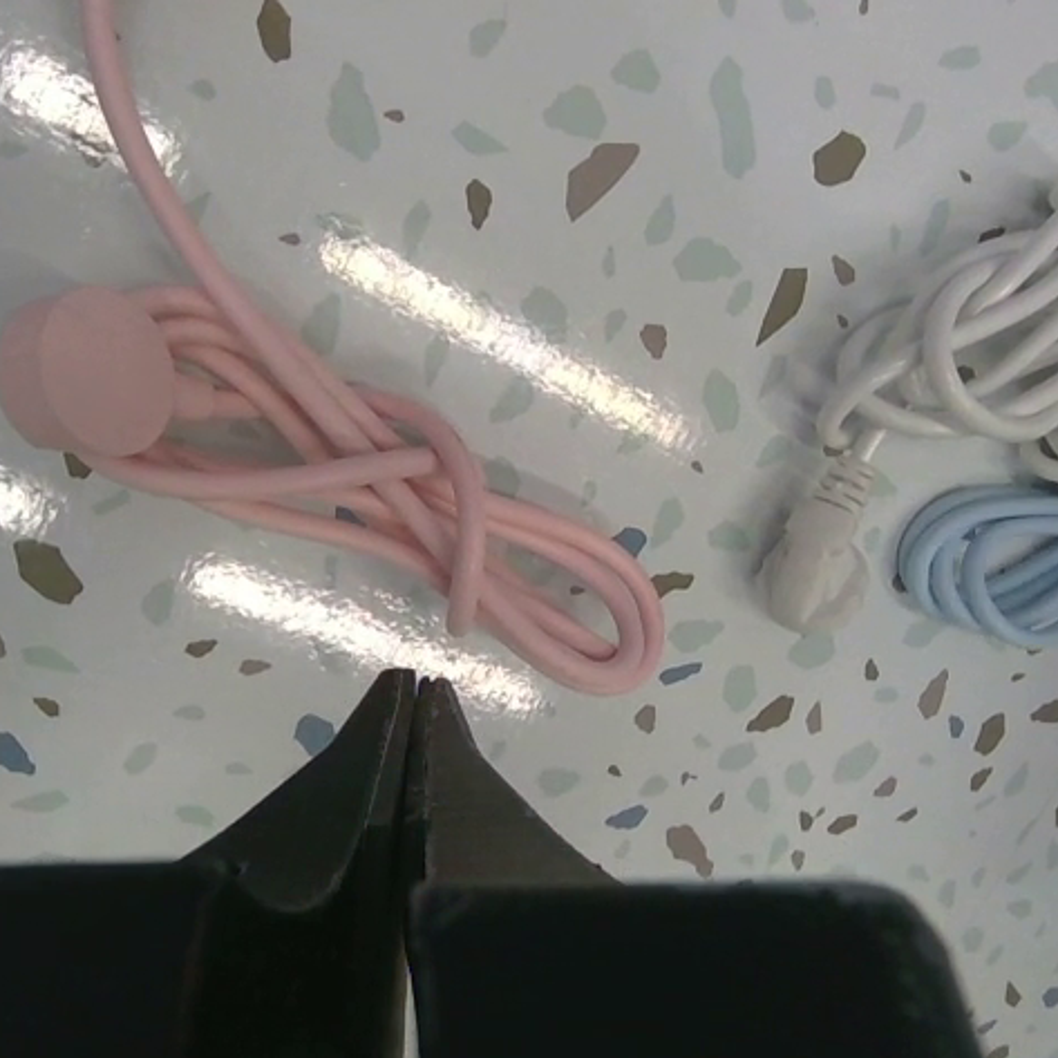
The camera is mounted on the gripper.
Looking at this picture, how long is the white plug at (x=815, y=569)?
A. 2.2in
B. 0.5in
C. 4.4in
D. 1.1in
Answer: A.
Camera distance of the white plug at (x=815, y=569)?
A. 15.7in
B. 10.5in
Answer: B.
